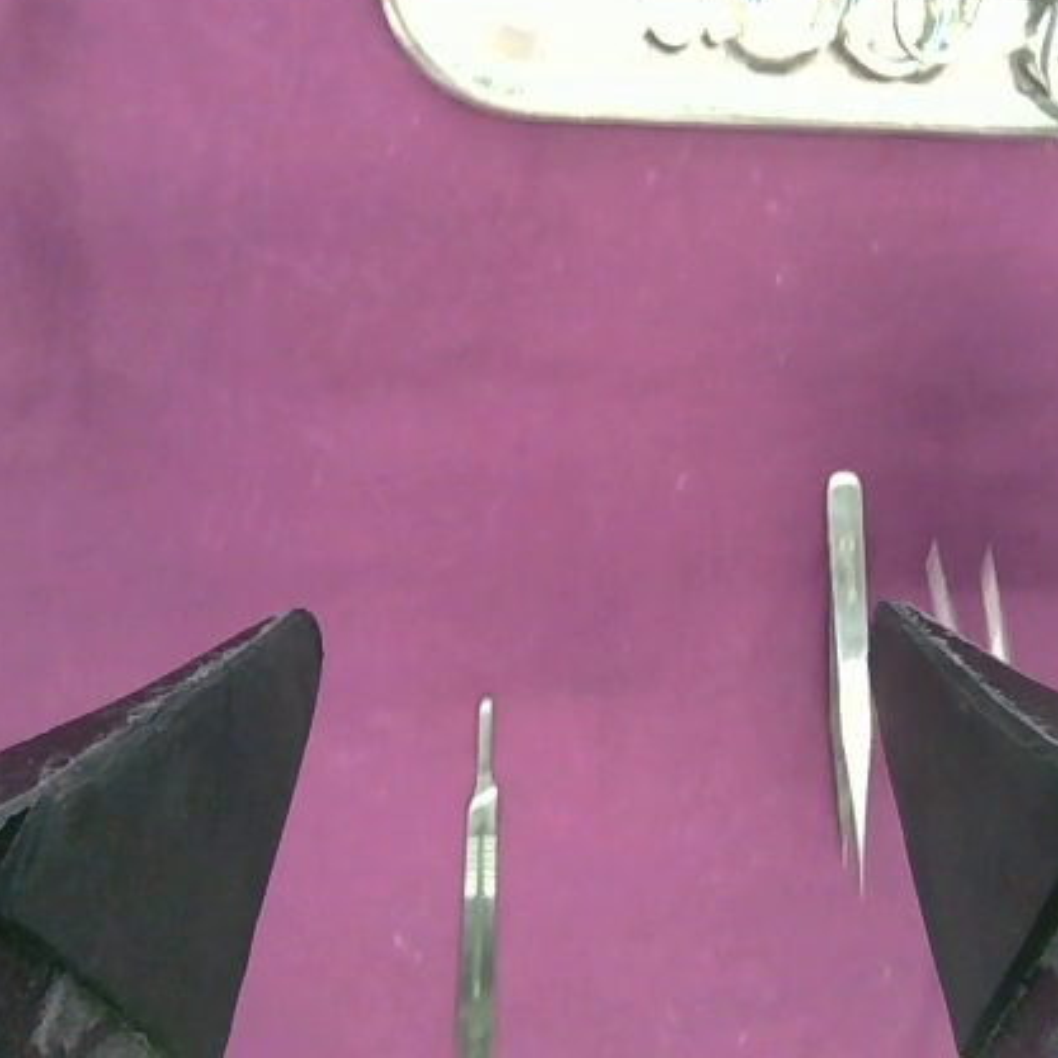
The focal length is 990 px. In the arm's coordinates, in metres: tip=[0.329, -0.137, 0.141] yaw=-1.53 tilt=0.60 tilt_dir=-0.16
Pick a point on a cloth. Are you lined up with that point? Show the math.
Cloth: at (219, 328)
Going straight down, the gripper lands at: (552, 435)
Error right in the picture ≈ -0.083 m
Error up in the picture ≈ 0.030 m
Picture right, in the arm's axes = (cos(yaw), sin(yaw)) = (cos(-1.53), sin(-1.53)) = (0.041, -0.999)
Picture up, in the arm's axes = (-sin(yaw), cos(yaw)) = (0.999, 0.041)
Move = error right * picture right + error up * picture up = -0.083 * (0.041, -0.999) + 0.030 * (0.999, 0.041) = (0.027, 0.084) m
Target = tip + move = (0.329, -0.137) + (0.027, 0.084) = (0.356, -0.053) m
Length of the move = sqrt(0.027^2 + 0.084^2) = 0.088 m
Lined up (within 0.02 m)? 0.088 >= 0.02, so no
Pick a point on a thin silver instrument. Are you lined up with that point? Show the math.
Thin silver instrument: at (846, 501)
Going straight down, the gripper lands at: (552, 435)
Error right in the picture ≈ 0.084 m
Error up in the picture ≈ -0.021 m
Picture right, in the arm's axes = (cos(yaw), sin(yaw)) = (cos(-1.53), sin(-1.53)) = (0.041, -0.999)
Picture up, in the arm's axes = (-sin(yaw), cos(yaw)) = (0.999, 0.041)
Move = error right * picture right + error up * picture up = 0.084 * (0.041, -0.999) + (-0.021) * (0.999, 0.041) = (-0.018, -0.085) m
Target = tip + move = (0.329, -0.137) + (-0.018, -0.085) = (0.311, -0.222) m
Length of the move = sqrt((-0.018)^2 + (-0.085)^2) = 0.087 m
Lined up (within 0.02 m)? 0.087 >= 0.02, so no
